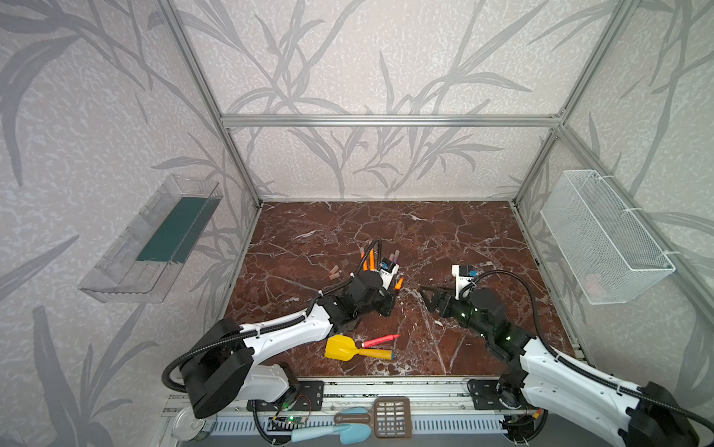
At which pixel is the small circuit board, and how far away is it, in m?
(295, 417), 0.722 m
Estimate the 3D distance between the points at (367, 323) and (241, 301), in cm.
43.9
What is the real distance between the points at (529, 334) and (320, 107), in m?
0.91
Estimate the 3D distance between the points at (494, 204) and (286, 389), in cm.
105.9
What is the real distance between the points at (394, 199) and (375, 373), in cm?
72.7
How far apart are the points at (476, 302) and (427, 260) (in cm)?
43.0
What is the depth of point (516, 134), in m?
1.04
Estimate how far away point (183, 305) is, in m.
0.81
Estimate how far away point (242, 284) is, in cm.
97.6
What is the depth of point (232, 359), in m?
0.42
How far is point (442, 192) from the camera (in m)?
1.26
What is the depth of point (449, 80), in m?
0.89
